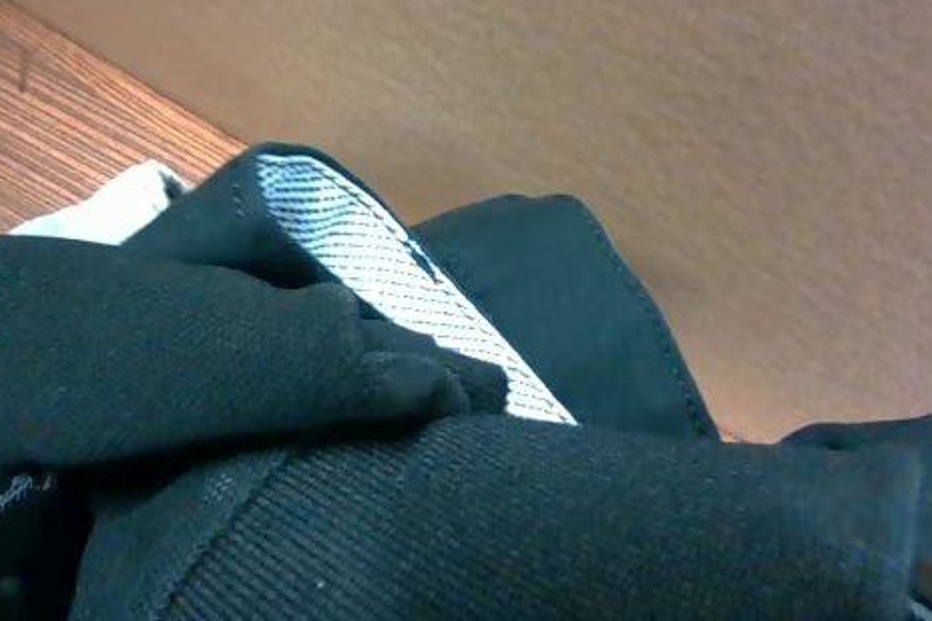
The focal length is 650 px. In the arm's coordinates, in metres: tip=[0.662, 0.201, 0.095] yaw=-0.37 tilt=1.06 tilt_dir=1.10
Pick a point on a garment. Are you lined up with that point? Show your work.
Garment: at (312, 439)
Where the gripper would land if lowered straight down: (323, 590)
Error right in the image ≈ -0.014 m
Error up in the image ≈ -0.003 m
Image right, in the arm's axes = (cos(yaw), sin(yaw)) = (cos(-0.37), sin(-0.37)) = (0.932, -0.362)
Image up, in the arm's axes = (-sin(yaw), cos(yaw)) = (0.362, 0.932)
Move = error right × image right + error up × image up = -0.014 × (0.932, -0.362) + (-0.003) × (0.362, 0.932) = (-0.014, 0.002) m
New position = tip + move = (0.662, 0.201) + (-0.014, 0.002) = (0.648, 0.203) m
Length of the move = √((-0.014)² + 0.002²) = 0.014 m
Lined up (within 0.02 m)? 0.014 < 0.02, so yes
